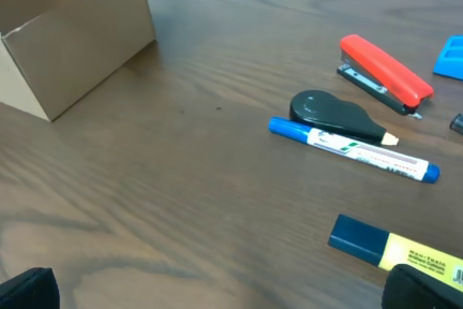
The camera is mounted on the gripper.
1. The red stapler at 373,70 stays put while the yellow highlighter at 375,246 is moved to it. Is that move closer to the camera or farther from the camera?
Farther
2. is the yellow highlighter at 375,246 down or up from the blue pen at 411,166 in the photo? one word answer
Down
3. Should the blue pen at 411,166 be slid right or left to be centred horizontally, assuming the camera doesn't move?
Left
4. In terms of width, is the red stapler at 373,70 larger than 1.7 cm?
Yes
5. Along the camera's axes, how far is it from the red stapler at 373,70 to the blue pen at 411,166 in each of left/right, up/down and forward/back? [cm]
0.0 cm right, 9.0 cm down and 6.2 cm back
